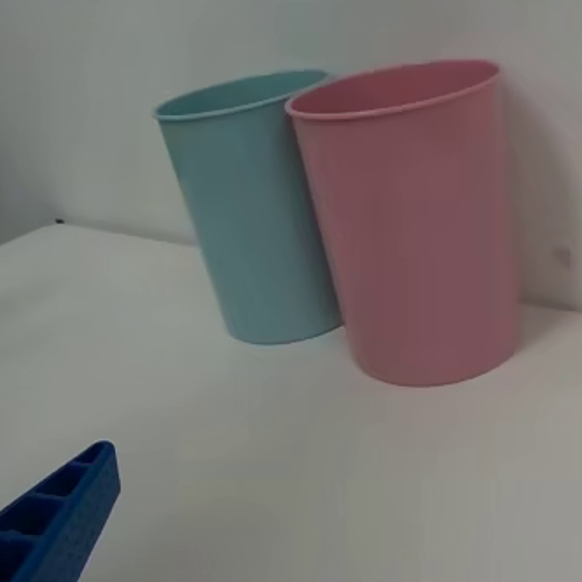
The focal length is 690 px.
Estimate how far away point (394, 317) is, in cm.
51.9
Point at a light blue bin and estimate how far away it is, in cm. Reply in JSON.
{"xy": [242, 175], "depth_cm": 56.4}
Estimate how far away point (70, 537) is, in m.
0.124
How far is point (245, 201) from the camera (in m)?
0.575
